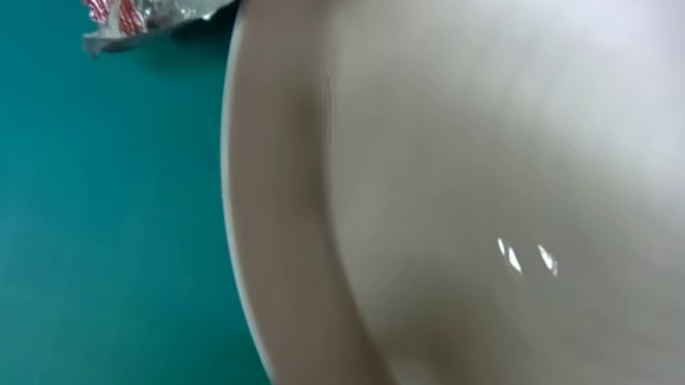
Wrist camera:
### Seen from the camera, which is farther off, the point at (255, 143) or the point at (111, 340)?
the point at (111, 340)

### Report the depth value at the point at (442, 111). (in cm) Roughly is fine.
11 cm

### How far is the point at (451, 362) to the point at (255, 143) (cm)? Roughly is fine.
6 cm

